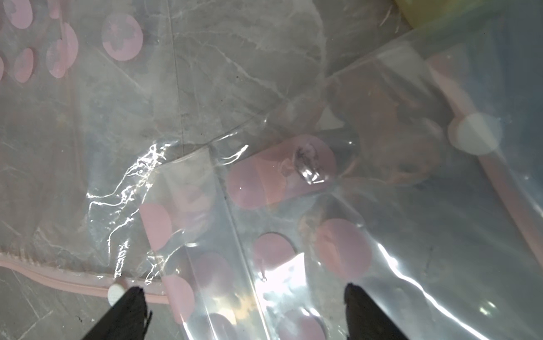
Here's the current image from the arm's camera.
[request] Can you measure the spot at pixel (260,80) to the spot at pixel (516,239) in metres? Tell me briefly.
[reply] Around 0.130 metres, point to point.
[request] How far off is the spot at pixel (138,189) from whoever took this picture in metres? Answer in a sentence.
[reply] Its depth is about 0.183 metres.
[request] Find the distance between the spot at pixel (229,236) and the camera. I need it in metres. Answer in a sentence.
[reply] It's 0.167 metres away.
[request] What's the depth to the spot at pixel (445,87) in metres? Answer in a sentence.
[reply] I'd estimate 0.127 metres.
